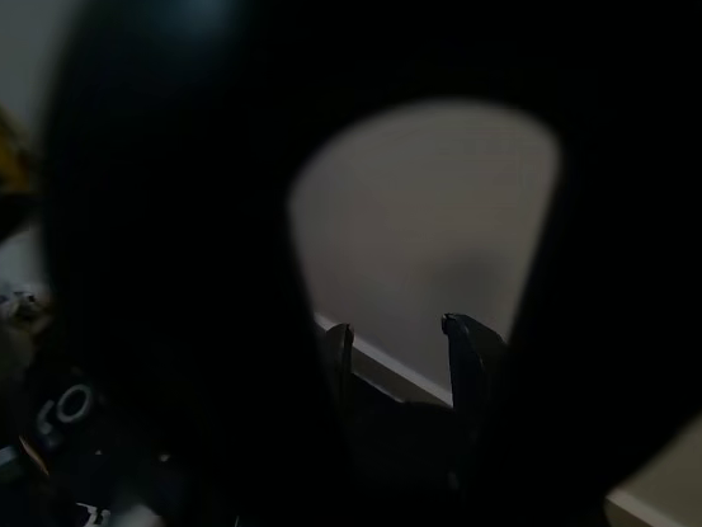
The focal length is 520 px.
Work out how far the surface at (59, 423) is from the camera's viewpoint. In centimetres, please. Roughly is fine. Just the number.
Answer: 76
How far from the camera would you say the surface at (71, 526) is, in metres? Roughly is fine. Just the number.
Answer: 0.69
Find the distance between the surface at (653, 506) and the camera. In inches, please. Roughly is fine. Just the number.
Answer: 22
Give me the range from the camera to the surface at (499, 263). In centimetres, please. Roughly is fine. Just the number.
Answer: 43
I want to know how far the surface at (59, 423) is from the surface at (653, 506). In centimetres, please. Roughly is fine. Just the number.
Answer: 78
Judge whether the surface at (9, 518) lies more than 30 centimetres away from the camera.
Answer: Yes
